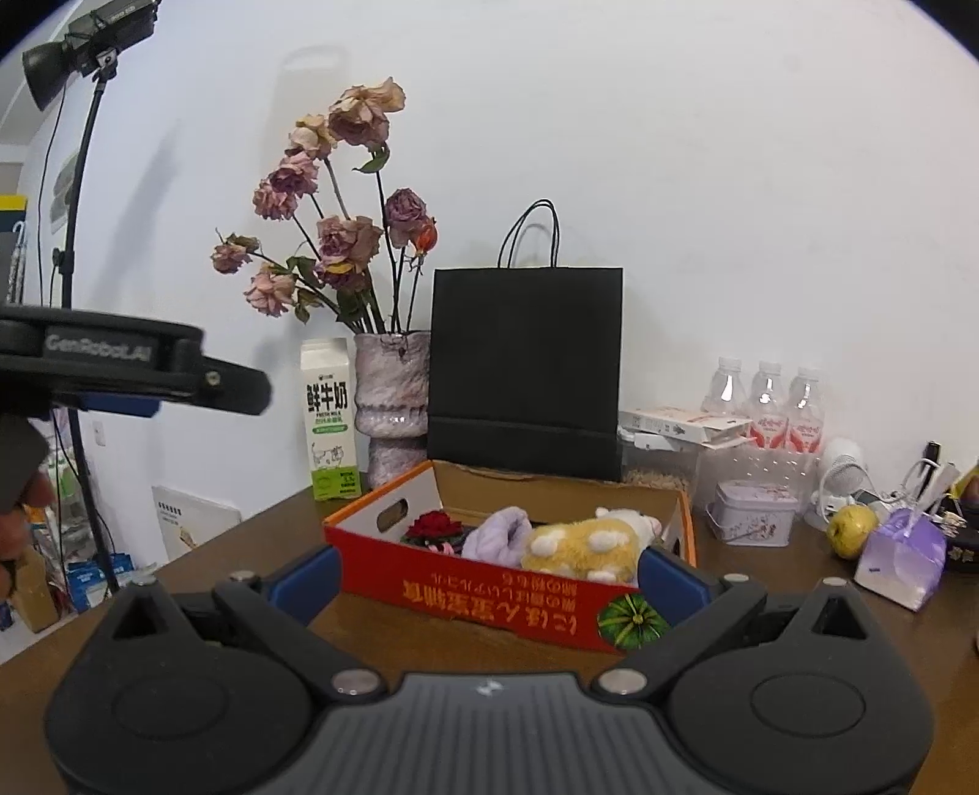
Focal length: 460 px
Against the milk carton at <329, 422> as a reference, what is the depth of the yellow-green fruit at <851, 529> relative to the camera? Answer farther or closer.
closer

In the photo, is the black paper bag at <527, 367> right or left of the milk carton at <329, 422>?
right

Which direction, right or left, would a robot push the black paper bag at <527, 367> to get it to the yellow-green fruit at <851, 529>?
right

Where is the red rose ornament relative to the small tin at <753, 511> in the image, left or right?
left

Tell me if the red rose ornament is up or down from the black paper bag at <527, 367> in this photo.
down

